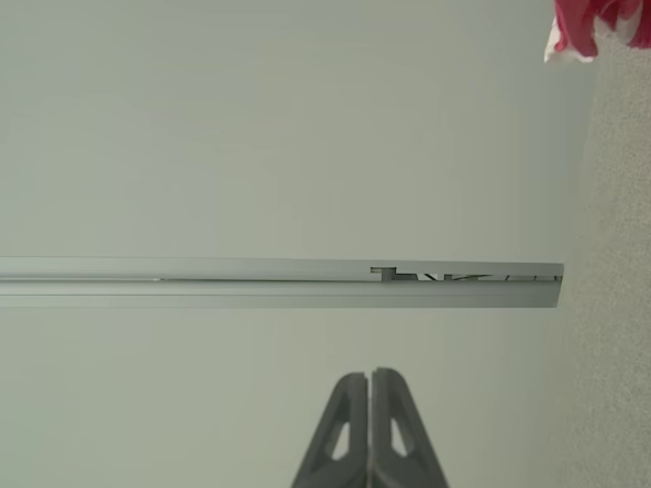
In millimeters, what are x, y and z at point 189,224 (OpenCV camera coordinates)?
(-181, -24, 748)

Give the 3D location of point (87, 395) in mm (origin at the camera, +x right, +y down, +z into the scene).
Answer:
(-366, 231, 824)

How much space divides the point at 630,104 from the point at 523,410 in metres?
0.599

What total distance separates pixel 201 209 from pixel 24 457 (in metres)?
0.521

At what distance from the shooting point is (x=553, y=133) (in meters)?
0.686

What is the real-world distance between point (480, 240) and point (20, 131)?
0.603m

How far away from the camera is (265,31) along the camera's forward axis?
0.680 m

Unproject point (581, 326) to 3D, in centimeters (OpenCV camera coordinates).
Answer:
(16.6, 5.3, 34.0)

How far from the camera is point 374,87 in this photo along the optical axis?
68.7 centimetres

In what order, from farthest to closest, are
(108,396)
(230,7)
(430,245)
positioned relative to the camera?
(108,396), (430,245), (230,7)

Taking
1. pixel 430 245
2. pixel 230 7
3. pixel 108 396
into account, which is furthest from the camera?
pixel 108 396

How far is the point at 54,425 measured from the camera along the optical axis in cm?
84.0

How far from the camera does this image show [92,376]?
816mm

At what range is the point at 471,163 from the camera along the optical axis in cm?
70.2

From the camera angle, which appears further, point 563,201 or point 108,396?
point 108,396

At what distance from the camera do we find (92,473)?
0.860 meters

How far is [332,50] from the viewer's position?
681 millimetres

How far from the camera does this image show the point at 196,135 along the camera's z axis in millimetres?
717

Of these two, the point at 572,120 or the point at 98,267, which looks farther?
the point at 98,267

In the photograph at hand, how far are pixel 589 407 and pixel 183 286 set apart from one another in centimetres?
59.3

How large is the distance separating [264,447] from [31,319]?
389 millimetres

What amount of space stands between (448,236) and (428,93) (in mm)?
179
